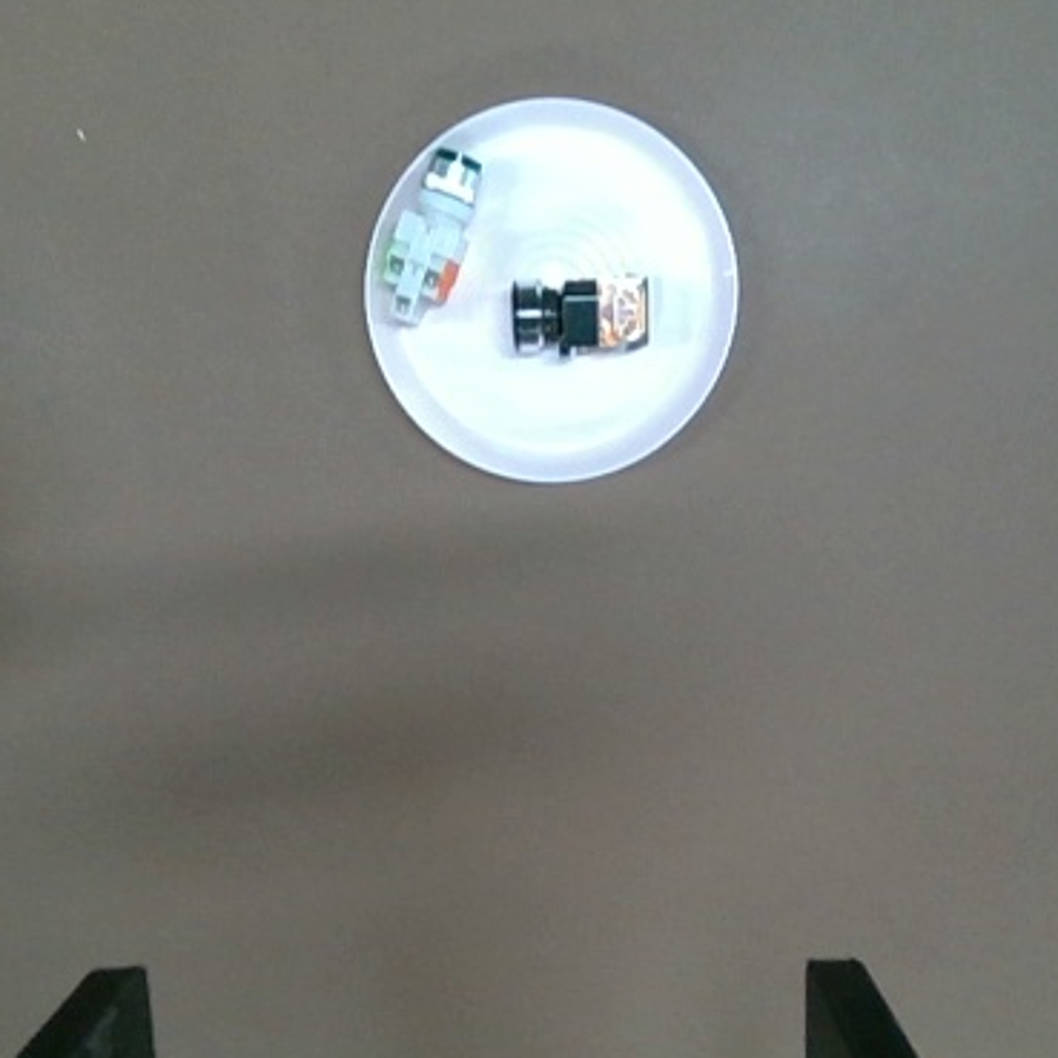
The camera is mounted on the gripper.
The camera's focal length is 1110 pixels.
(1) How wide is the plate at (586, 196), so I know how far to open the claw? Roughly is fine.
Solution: 183 mm.
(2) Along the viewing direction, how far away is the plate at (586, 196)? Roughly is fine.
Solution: 553 mm.
